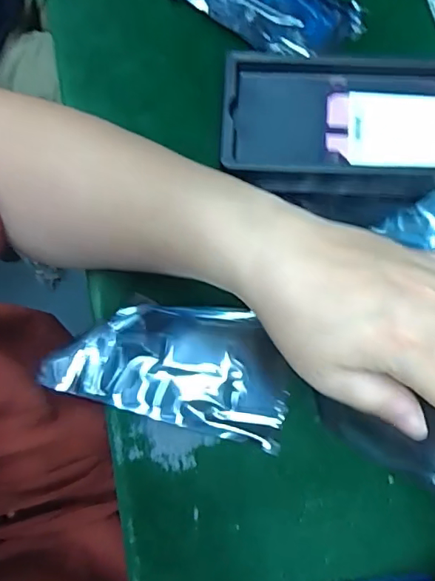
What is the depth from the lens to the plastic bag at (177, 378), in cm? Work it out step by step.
Edges: (42, 365), (281, 429)
Real size across the view ≈ 15.2 cm
Apparent size = √((281 - 42)² + (429 - 365)²) = 247 px
Focal length ≈ 510 px
Distance from the camera = focal length · real size / apparent size = 510 · 15.2 / 247 = 31.4 cm
